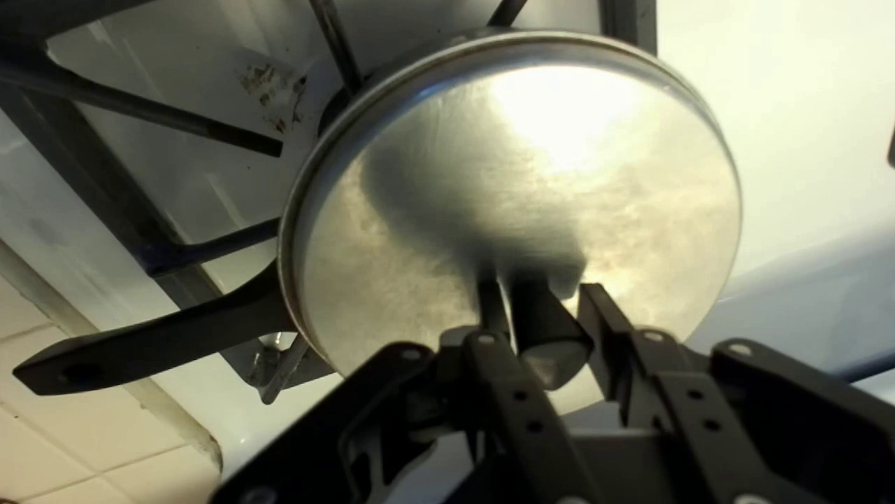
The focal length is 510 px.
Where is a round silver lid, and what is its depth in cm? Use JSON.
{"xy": [529, 156], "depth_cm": 14.7}
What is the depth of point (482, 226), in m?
0.16
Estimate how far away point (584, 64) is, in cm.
13.6
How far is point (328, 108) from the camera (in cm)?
23.9
